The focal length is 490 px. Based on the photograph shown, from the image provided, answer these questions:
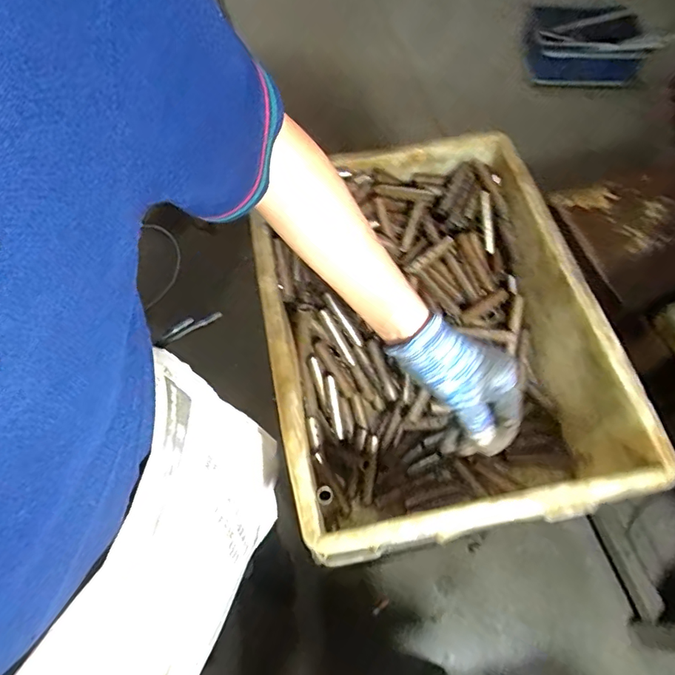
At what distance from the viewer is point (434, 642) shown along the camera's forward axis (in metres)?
1.079

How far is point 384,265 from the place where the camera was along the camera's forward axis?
1.277 ft

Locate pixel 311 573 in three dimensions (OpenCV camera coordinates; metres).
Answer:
(-0.063, 0.568, 1.175)

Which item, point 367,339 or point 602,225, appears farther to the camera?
point 602,225

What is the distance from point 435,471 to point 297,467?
0.718ft

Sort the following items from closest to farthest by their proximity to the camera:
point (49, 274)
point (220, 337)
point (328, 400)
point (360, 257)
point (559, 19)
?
point (49, 274) < point (360, 257) < point (328, 400) < point (220, 337) < point (559, 19)

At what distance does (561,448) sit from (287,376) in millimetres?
350

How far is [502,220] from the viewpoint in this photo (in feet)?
2.106

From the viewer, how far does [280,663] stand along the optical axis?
1.061 m

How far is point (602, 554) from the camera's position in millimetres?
1152

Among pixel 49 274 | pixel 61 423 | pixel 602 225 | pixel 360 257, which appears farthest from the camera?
pixel 602 225

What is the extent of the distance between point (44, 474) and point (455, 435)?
331mm

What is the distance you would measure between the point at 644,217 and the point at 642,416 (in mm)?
814

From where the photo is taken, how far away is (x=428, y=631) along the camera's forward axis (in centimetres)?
109.3

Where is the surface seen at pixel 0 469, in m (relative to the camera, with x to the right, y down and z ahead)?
(-0.120, 0.047, 0.174)

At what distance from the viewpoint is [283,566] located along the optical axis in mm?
1176

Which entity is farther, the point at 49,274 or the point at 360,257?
the point at 360,257

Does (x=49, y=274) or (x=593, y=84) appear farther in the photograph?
(x=593, y=84)

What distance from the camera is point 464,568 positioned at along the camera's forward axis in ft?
3.732

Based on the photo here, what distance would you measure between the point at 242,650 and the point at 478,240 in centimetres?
99.7

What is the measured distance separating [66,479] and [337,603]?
3.598ft

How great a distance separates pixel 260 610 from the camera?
1122 mm

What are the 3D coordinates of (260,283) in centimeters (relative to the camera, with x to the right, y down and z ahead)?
(-8.6, -6.0, 54.6)
